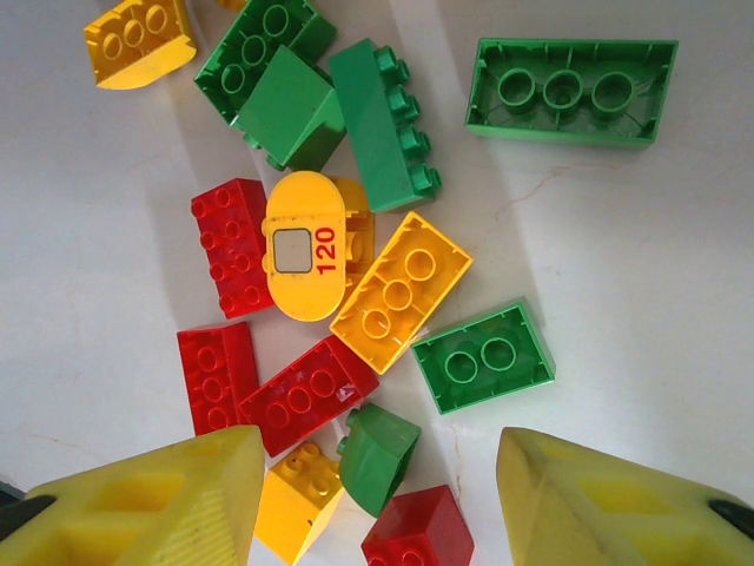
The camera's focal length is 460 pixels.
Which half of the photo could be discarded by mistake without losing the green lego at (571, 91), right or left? Left
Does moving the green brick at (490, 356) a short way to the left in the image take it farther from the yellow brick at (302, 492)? No
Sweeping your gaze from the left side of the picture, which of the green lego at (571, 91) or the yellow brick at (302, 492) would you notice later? The green lego
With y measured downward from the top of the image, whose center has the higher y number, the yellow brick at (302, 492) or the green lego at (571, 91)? The yellow brick
